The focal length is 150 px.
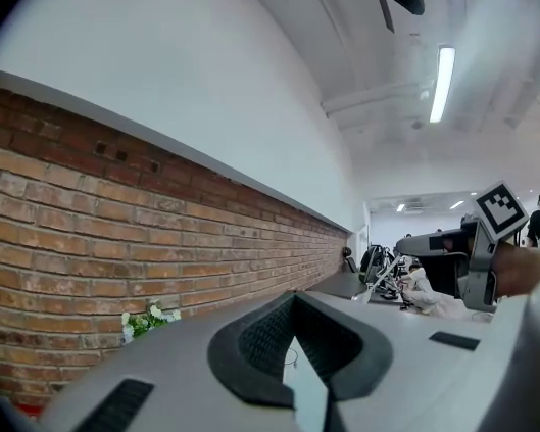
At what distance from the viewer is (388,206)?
542.6cm

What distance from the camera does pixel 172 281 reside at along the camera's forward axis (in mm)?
492

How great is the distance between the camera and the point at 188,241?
558 mm

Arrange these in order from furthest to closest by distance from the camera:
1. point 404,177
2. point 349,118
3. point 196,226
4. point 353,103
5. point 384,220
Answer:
point 384,220 > point 404,177 > point 349,118 > point 353,103 > point 196,226

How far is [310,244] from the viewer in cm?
138.7

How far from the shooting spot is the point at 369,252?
1.40 metres

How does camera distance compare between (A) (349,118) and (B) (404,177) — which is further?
(B) (404,177)

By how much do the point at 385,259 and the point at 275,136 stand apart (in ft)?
5.06

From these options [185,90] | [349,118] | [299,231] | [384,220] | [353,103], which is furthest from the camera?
[384,220]

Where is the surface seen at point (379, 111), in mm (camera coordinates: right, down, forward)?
(1537, -1535, 1648)

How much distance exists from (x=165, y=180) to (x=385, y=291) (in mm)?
1569

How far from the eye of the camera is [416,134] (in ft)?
6.39

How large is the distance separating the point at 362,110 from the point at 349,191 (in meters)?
1.30

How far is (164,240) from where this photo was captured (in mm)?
490

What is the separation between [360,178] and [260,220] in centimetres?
279.2

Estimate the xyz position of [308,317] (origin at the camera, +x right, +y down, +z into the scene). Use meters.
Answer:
(0.023, 0.065, 0.085)

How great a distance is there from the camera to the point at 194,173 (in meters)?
0.59

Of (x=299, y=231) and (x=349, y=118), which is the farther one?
(x=349, y=118)

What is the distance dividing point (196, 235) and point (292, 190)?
576mm

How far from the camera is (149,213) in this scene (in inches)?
17.99

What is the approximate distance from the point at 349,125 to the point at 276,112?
6.466 feet

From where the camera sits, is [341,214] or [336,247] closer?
[341,214]

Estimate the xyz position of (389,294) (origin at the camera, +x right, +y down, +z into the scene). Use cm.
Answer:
(90.5, 61.7, 90.3)
